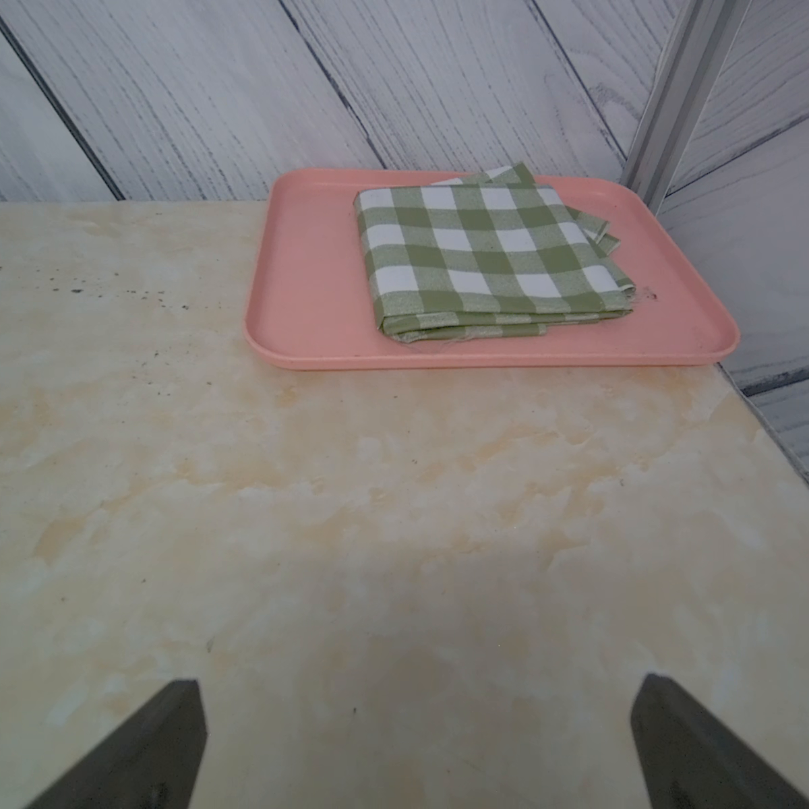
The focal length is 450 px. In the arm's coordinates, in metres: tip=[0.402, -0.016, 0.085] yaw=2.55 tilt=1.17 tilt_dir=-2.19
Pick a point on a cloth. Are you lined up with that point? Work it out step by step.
Cloth: at (485, 253)
Where the gripper would land if lowered straight down: (409, 747)
Error right in the image: about 0.041 m
Error up in the image: about 0.249 m
Image right, in the arm's axes = (cos(yaw), sin(yaw)) = (cos(2.55), sin(2.55)) = (-0.830, 0.558)
Image up, in the arm's axes = (-sin(yaw), cos(yaw)) = (-0.558, -0.830)
Move = error right * image right + error up * image up = 0.041 * (-0.830, 0.558) + 0.249 * (-0.558, -0.830) = (-0.173, -0.184) m
Target = tip + move = (0.402, -0.016) + (-0.173, -0.184) = (0.229, -0.200) m
Length of the move = sqrt((-0.173)^2 + (-0.184)^2) = 0.253 m
Lined up (within 0.02 m)? 0.253 >= 0.02, so no
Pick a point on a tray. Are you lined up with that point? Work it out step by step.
Tray: at (305, 307)
Where the gripper would land if lowered straight down: (409, 747)
Error right in the image: about -0.071 m
Error up in the image: about 0.211 m
Image right, in the arm's axes = (cos(yaw), sin(yaw)) = (cos(2.55), sin(2.55)) = (-0.830, 0.558)
Image up, in the arm's axes = (-sin(yaw), cos(yaw)) = (-0.558, -0.830)
Move = error right * image right + error up * image up = -0.071 * (-0.830, 0.558) + 0.211 * (-0.558, -0.830) = (-0.059, -0.215) m
Target = tip + move = (0.402, -0.016) + (-0.059, -0.215) = (0.343, -0.231) m
Length of the move = sqrt((-0.059)^2 + (-0.215)^2) = 0.223 m
Lined up (within 0.02 m)? 0.223 >= 0.02, so no
